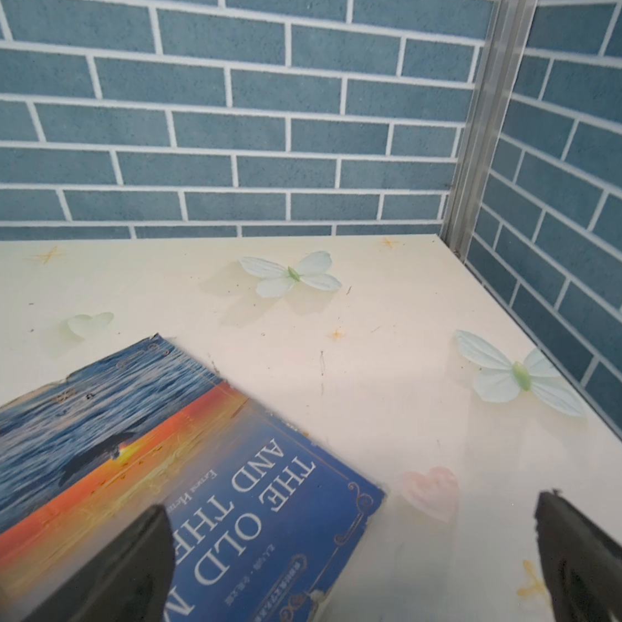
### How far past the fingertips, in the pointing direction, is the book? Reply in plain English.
The remaining forward travel before the fingers are even with the book is 0.066 m.

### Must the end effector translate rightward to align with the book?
No

